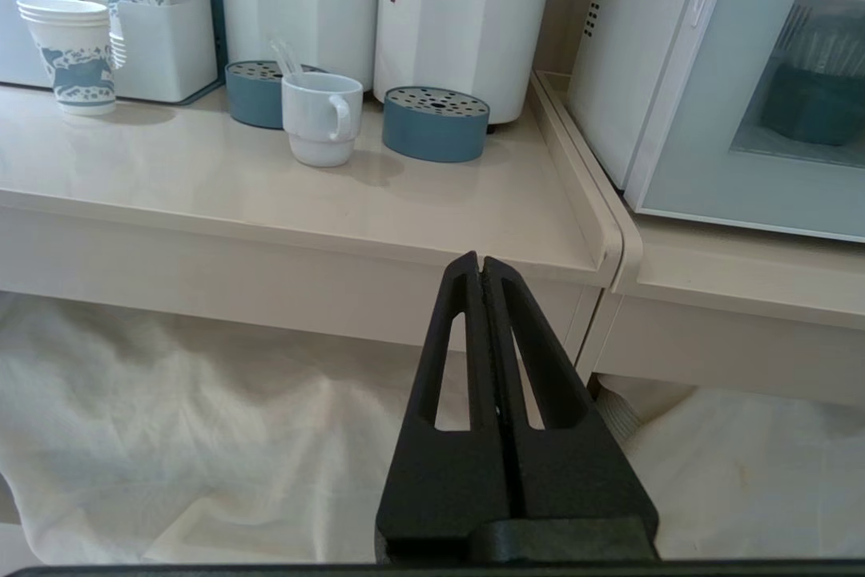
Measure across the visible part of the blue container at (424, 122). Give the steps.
Real size ≈ 11.2 cm
Opposite edges: (384, 115), (486, 133)
Size in pixels = √((486 - 384)² + (133 - 115)²) = 104 px
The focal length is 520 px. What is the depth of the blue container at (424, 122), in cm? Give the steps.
Depth = focal length · real size / size in pixels = 520 · 11.2 / 104 = 56.0 cm
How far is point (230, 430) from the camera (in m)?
0.667
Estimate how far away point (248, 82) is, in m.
0.563
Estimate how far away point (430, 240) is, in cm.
41.8
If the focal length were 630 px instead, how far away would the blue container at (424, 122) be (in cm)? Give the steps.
Depth = focal length · real size / size in pixels = 630 · 11.2 / 104 = 67.8 cm
